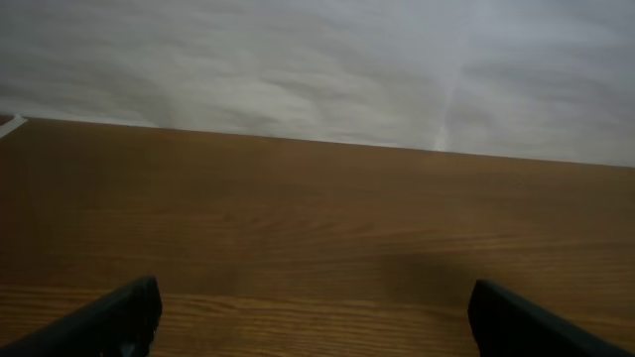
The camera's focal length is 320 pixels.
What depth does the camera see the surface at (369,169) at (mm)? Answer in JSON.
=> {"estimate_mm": 561}
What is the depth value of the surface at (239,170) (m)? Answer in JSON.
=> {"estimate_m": 0.520}
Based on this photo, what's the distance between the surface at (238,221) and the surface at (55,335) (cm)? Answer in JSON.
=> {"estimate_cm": 34.1}
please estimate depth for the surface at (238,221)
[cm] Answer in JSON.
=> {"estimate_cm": 40.4}
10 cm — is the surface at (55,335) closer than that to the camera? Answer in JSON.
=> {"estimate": true}
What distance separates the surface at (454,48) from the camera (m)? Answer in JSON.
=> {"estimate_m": 0.564}
